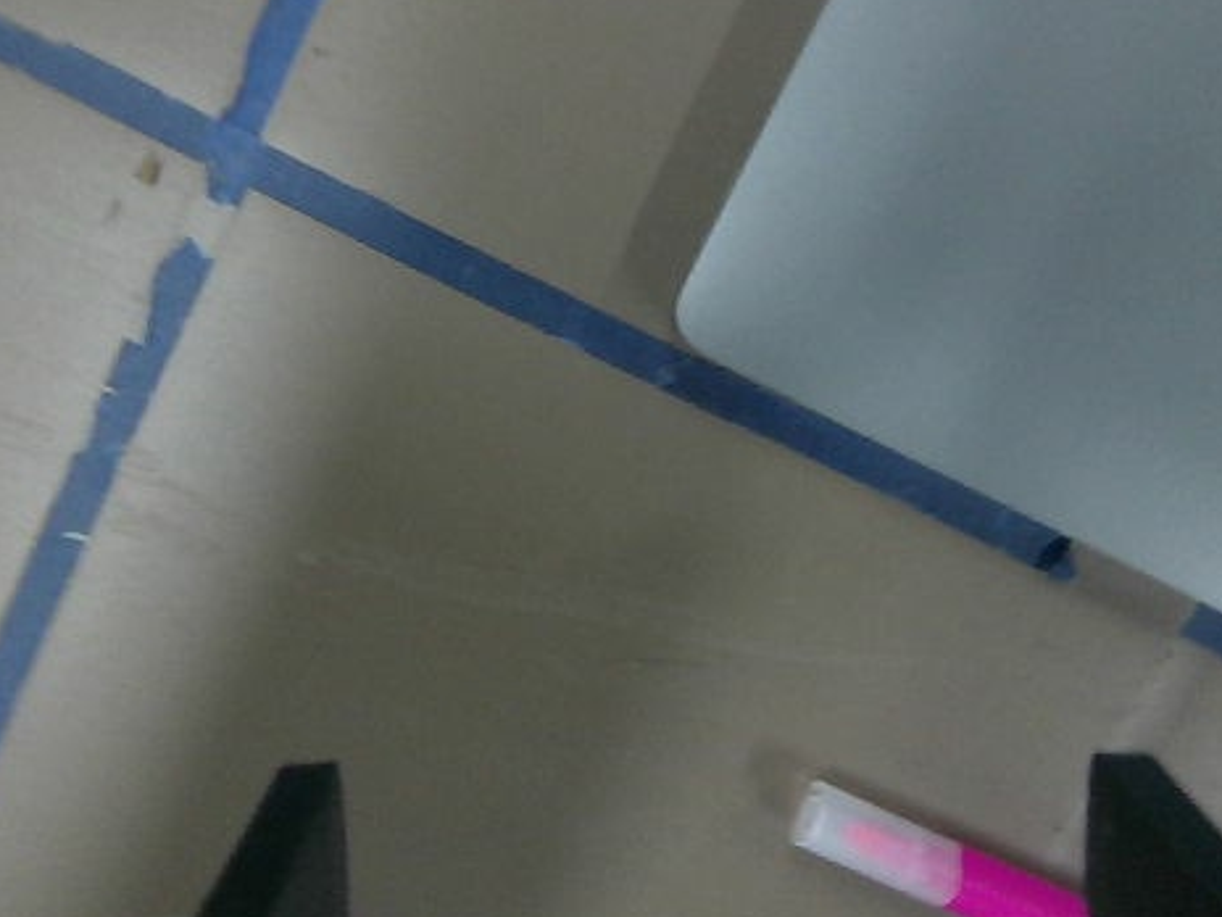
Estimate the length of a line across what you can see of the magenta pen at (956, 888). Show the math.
Actual size ≈ 1.5 cm
Endpoints: (947, 910), (974, 850)
Size in pixels = √((974 - 947)² + (910 - 850)²) = 66 px
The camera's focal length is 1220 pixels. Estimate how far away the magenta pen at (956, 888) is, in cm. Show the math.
Distance = focal length × actual size / size in pixels = 1220 × 1.5 / 66 = 27.7 cm
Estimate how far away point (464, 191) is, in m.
0.27
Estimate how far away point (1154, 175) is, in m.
0.26
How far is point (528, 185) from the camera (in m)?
0.27
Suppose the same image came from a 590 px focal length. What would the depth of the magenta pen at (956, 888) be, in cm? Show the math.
Distance = focal length × actual size / size in pixels = 590 × 1.5 / 66 = 13.4 cm
